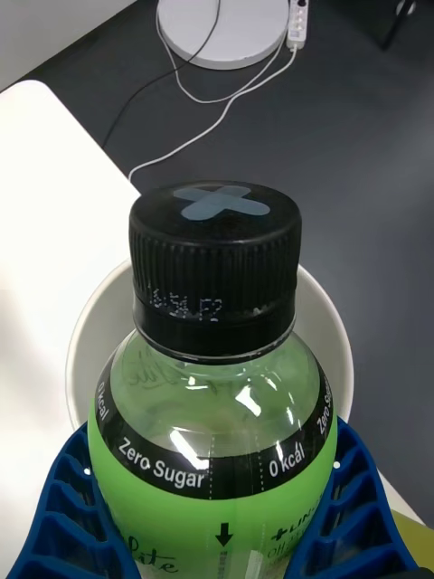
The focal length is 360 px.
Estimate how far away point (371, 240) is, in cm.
128.1
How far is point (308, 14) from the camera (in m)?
1.591
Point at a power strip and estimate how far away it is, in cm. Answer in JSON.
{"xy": [297, 29], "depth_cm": 152.9}
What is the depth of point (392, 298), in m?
1.219
